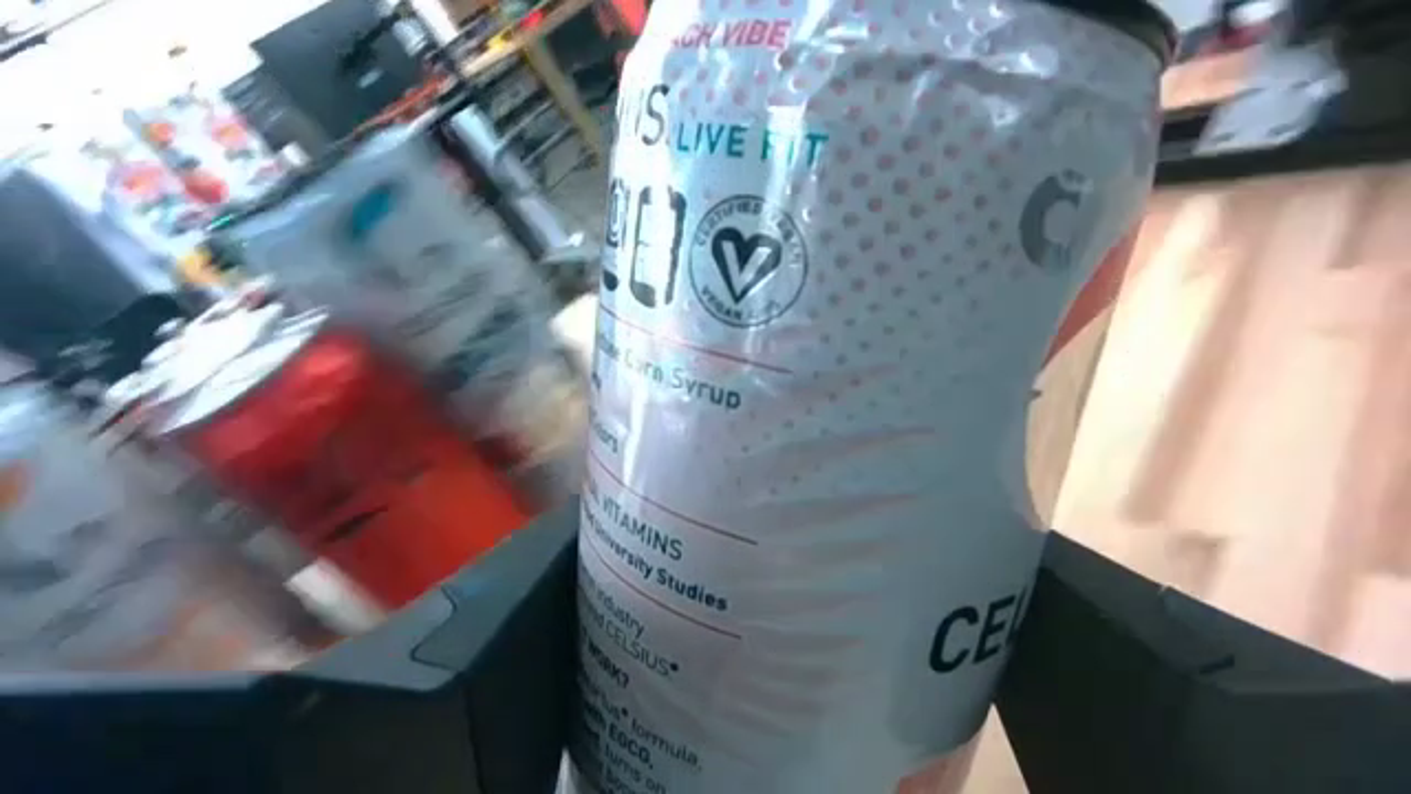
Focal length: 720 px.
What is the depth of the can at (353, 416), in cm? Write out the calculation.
True size ≈ 6.1 cm
Edge pixels: (276, 520), (395, 361)
Size in pixels = √((395 − 276)² + (520 − 361)²) = 199 px
Distance from the camera = focal length × true size / size in pixels = 720 × 6.1 / 199 = 22.1 cm
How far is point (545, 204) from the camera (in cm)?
343.4
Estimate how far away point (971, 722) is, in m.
0.079
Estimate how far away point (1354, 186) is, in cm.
41.3
